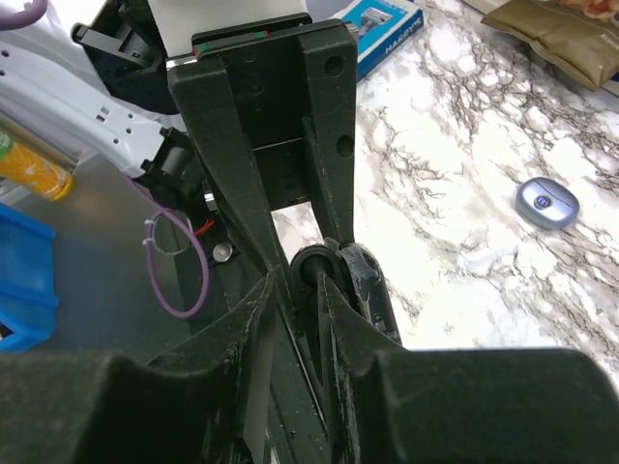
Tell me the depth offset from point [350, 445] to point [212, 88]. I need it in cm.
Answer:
Point [212, 88] sits 7.4 centimeters further back.
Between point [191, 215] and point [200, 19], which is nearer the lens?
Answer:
Looks like point [200, 19].
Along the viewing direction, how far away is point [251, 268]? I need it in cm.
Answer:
Point [251, 268] sits about 51.6 centimeters away.
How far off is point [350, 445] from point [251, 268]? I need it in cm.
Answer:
They're about 46.1 centimeters apart.
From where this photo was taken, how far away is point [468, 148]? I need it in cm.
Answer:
Roughly 49.0 centimeters from the viewpoint.
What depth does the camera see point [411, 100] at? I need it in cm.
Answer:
The depth is 54.8 centimeters.
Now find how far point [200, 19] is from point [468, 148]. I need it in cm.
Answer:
Best guess: 42.5 centimeters.
